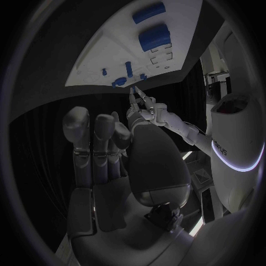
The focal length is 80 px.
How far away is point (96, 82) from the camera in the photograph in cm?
28.3

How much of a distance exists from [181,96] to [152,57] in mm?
1395

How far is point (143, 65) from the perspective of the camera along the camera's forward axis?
0.242m

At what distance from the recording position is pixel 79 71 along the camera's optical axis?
0.159 meters

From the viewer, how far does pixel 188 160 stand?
6.703ft

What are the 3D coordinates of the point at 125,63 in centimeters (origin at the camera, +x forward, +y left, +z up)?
(18.7, 1.7, 16.7)

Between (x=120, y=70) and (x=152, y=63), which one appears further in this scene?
(x=120, y=70)

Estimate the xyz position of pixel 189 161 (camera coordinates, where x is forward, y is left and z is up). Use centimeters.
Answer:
(205.2, -201.4, -81.7)

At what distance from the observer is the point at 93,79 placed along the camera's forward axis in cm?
25.2

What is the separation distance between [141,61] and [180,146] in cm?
159.3

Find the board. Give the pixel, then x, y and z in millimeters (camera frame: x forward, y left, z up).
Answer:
(105, 52), at (123, 57, 141)

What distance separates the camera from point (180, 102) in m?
1.203

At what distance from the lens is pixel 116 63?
17.8 cm

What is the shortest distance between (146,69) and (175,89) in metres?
1.240

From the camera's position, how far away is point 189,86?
1062 mm

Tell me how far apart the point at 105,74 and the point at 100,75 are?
0.216 feet

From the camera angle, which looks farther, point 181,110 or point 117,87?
point 181,110

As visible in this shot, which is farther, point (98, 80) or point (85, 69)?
point (98, 80)
